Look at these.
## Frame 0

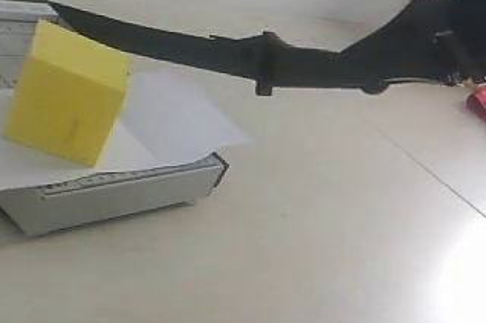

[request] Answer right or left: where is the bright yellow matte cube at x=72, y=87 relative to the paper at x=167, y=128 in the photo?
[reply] left
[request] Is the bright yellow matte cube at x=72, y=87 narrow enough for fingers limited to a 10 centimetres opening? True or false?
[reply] true
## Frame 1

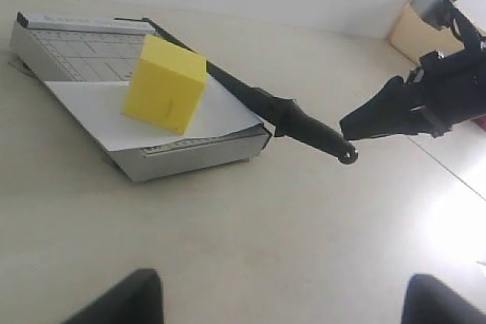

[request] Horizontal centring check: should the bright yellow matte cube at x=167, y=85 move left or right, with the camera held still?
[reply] right
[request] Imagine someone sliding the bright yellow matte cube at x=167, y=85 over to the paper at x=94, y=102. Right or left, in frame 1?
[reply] left
